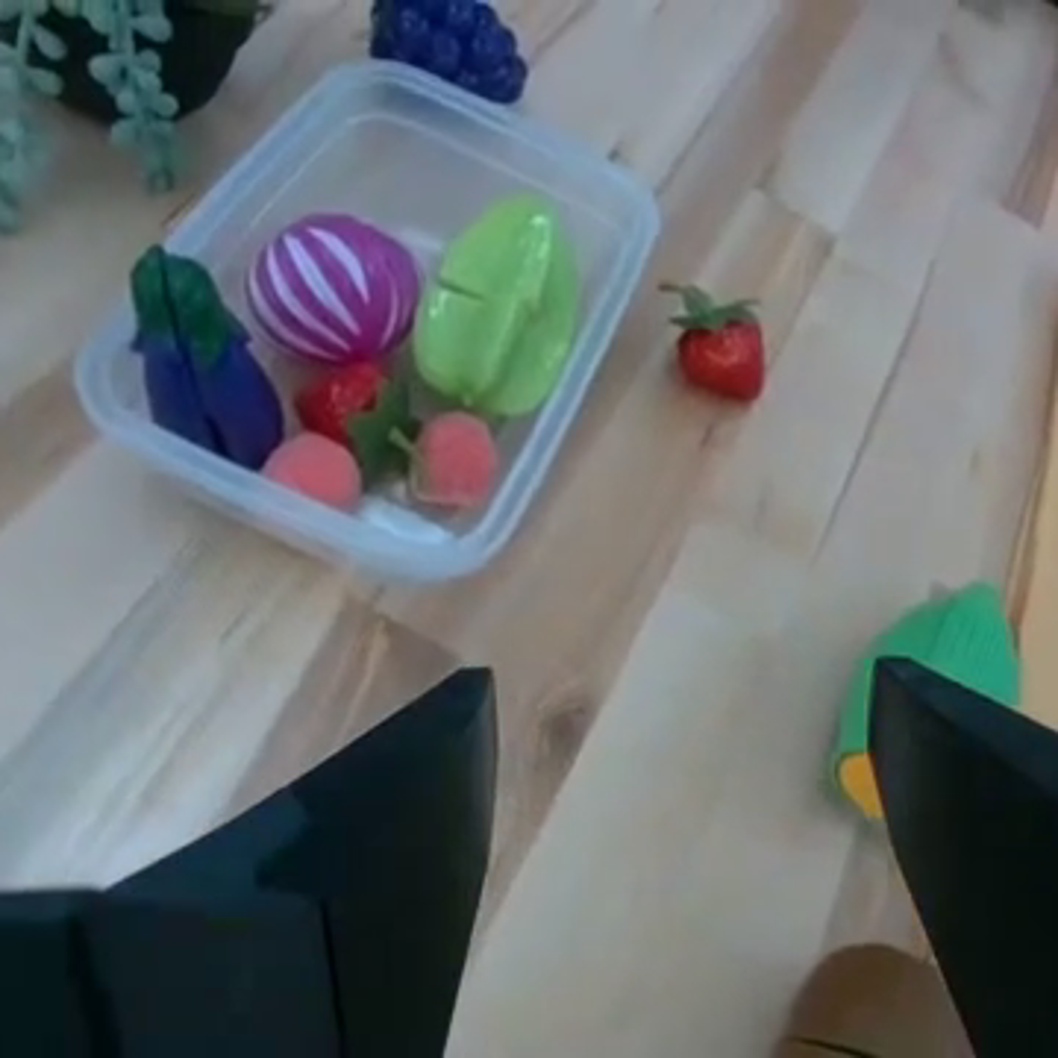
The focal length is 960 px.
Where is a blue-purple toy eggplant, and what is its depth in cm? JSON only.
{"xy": [213, 395], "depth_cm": 25.0}
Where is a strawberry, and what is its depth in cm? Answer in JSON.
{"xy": [721, 339], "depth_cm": 34.1}
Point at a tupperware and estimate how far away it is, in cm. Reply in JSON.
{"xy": [395, 151], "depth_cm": 33.6}
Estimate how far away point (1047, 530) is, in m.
0.357
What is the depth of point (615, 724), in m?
0.289
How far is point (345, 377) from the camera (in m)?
0.284
